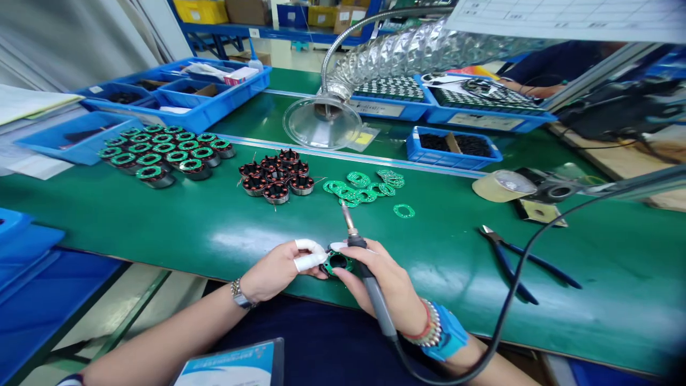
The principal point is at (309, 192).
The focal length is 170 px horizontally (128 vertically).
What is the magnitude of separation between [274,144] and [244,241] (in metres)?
0.308

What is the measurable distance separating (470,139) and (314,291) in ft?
2.014

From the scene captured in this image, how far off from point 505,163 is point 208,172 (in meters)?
1.183

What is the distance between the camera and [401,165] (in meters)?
0.451

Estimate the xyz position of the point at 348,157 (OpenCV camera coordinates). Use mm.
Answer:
(104, -124, 449)

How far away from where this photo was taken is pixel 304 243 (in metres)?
0.250

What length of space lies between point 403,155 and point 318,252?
0.470 m

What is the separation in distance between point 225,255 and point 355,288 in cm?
21.1

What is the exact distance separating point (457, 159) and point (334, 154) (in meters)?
0.323

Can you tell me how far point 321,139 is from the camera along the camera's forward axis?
0.455 meters

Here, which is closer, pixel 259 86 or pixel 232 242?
pixel 232 242

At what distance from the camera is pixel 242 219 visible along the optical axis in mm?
325

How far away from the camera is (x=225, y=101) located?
0.512m

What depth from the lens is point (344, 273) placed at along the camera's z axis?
20.2 centimetres

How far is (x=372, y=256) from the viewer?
0.175 m

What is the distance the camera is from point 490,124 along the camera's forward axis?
22.71 inches

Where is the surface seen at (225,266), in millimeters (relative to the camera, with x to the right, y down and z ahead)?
(-133, 155, 267)

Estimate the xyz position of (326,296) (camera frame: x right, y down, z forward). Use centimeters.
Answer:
(2.6, 20.3, 24.8)

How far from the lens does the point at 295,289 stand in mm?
254
